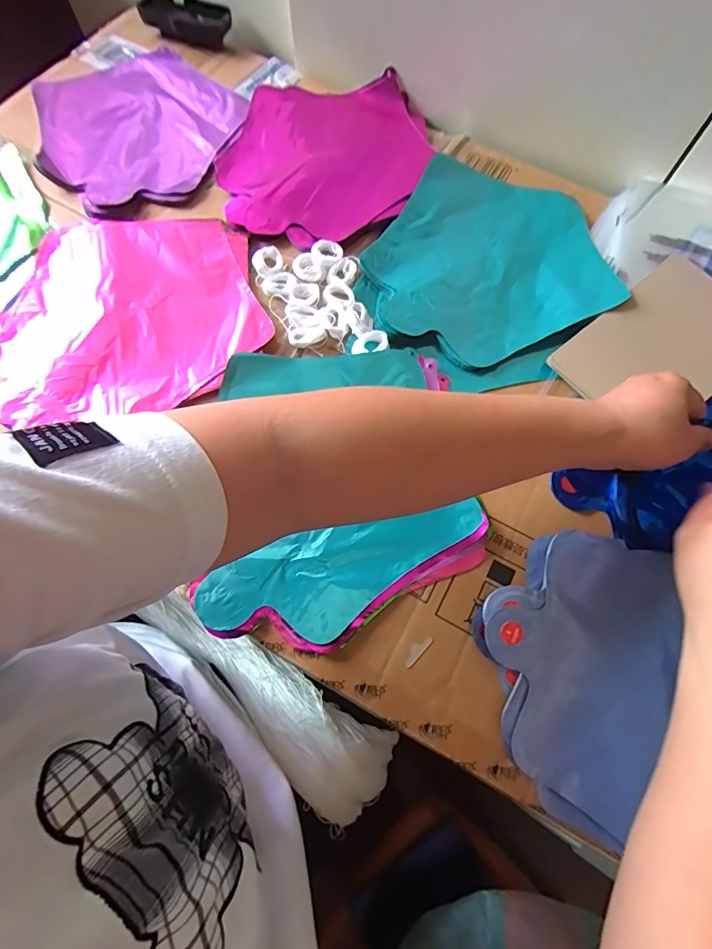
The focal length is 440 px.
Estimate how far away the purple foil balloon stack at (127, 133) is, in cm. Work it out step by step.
Opposite edges: (34, 102), (249, 103)
Physical size ≈ 24.1 cm
Size in the image = √((249 − 34)² + (103 − 102)²) = 215 px
Depth = focal length × physical size / size in the image = 440 × 24.1 / 215 = 49.3 cm
